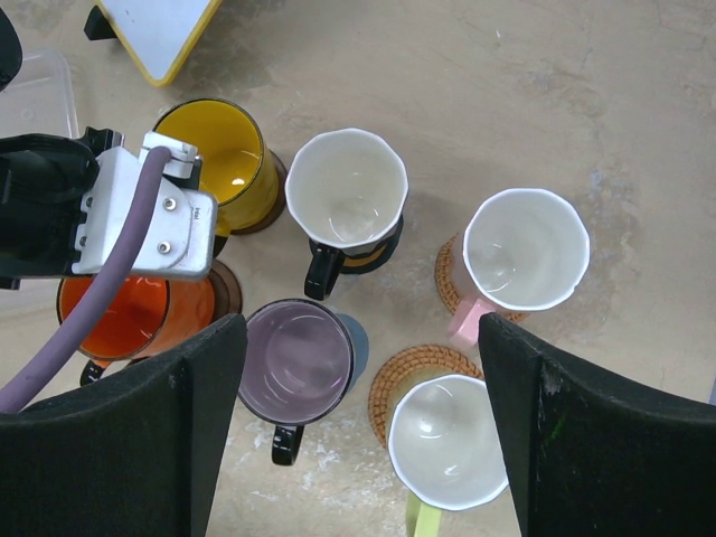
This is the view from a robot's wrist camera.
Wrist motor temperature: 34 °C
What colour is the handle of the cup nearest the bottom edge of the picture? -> Light yellow-green
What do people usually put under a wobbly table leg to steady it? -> A folded piece of paper or cardboard
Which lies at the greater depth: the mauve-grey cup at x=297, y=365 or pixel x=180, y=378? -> mauve-grey cup at x=297, y=365
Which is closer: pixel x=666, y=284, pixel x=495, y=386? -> pixel x=495, y=386
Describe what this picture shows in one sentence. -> Looking down past black gripper fingers, the picture shows six cups of various colours on a worn, pale surface, some of them on round coasters.
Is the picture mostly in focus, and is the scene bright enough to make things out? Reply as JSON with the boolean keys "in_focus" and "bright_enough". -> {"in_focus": true, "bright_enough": true}
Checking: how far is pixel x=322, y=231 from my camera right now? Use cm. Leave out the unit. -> 36.2
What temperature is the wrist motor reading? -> The wrist motor is reading 34 °C.
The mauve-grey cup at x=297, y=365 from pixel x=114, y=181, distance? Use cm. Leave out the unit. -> 23.7
